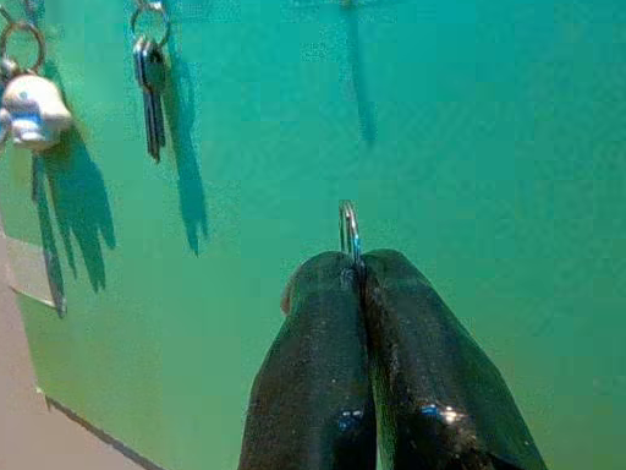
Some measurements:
Input: Find which of the point at column 289, row 171 and the point at column 82, row 294 lies farther from the camera.
Output: the point at column 82, row 294
Input: Find which of the point at column 594, row 362 and the point at column 143, row 344 lies farther from the camera.
Output: the point at column 143, row 344
Input: Find which of the point at column 121, row 328 and the point at column 555, row 271 lies farther from the camera.
Output: the point at column 121, row 328
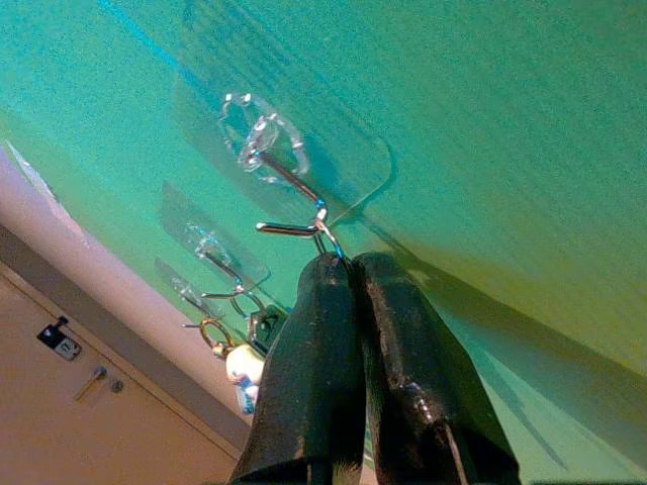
Input: Find which of the point at column 513, row 188 and the point at column 601, row 460 lies farther from the camera.
Output: the point at column 601, row 460
Input: Find which of the point at column 293, row 14 and the point at column 339, row 243 lies farther from the camera.
Output: the point at column 339, row 243
Input: Find which of the point at column 416, row 186 and the point at column 318, row 205 lies farther from the camera.
Output: the point at column 318, row 205
